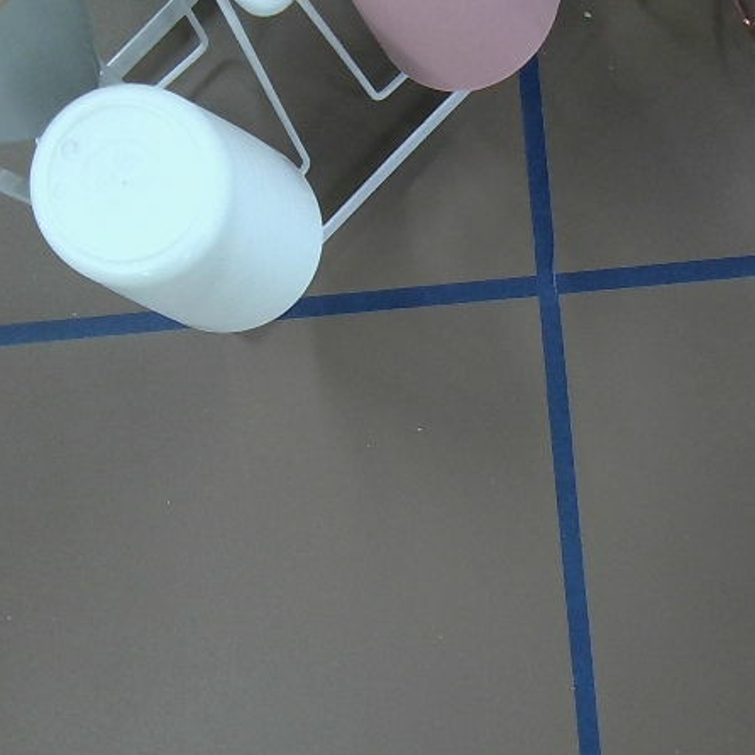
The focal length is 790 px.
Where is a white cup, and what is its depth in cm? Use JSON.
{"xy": [173, 209], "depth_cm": 22.2}
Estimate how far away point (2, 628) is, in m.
0.382
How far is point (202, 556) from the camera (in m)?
0.378
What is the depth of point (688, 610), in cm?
37.0
